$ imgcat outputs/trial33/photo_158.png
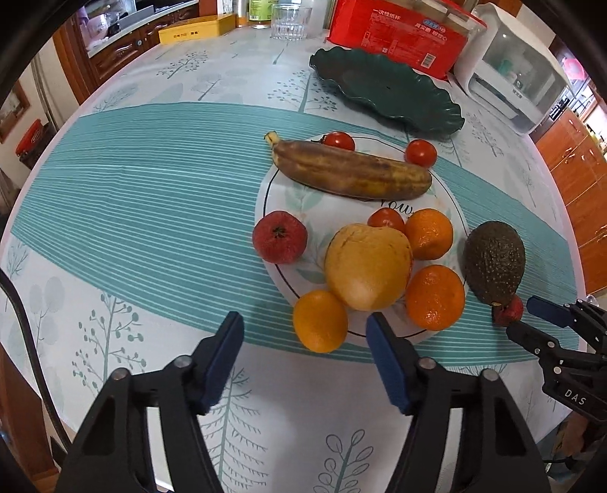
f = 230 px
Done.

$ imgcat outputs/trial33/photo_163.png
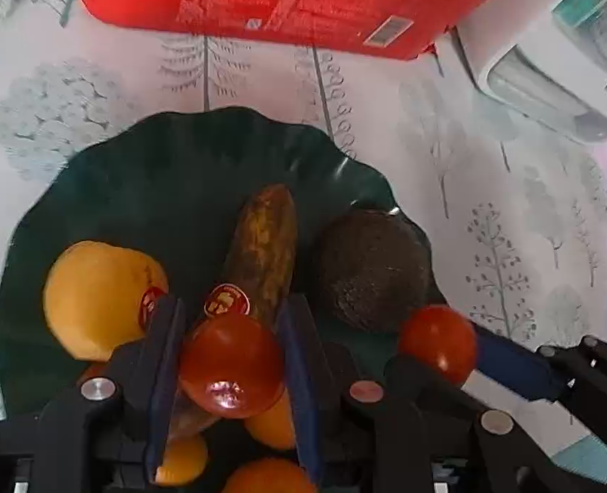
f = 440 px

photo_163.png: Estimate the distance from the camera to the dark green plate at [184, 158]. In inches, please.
8.7 in.
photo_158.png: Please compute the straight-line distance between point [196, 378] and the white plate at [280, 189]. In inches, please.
5.9 in.
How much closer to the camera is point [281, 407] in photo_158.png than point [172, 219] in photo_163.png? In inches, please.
3.7 in.
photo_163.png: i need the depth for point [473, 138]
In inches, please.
13.9 in.
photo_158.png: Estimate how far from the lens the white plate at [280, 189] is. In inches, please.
7.1 in.
